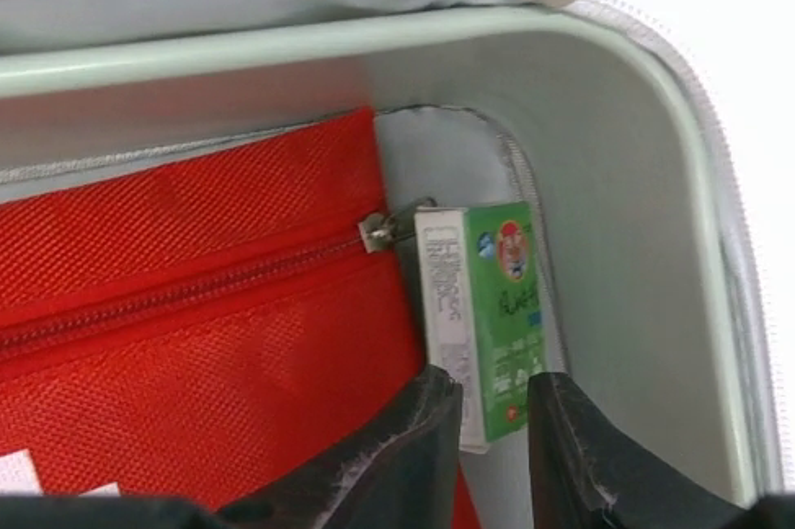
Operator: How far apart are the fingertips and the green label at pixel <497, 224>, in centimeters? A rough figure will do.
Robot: 4
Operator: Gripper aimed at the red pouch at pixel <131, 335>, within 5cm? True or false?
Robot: False.
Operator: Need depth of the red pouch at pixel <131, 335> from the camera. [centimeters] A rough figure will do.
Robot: 14
